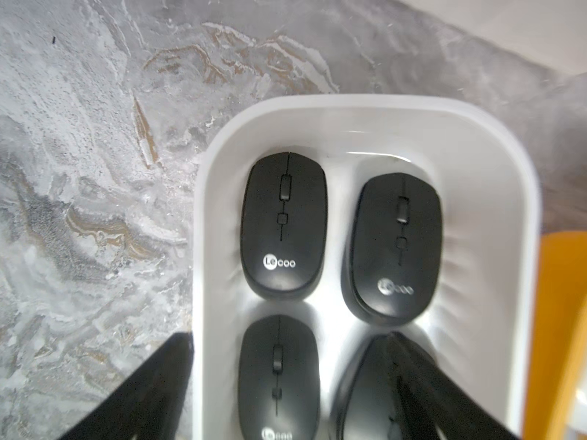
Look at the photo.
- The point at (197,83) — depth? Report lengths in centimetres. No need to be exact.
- It's roughly 18 centimetres from the lens.
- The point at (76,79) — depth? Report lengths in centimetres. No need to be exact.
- It's roughly 18 centimetres from the lens.
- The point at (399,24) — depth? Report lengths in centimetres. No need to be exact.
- It's roughly 17 centimetres from the lens.
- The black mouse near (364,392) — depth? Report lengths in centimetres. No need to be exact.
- It's roughly 17 centimetres from the lens.
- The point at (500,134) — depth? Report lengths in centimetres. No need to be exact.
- It's roughly 11 centimetres from the lens.
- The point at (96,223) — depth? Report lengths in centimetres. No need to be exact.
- It's roughly 20 centimetres from the lens.
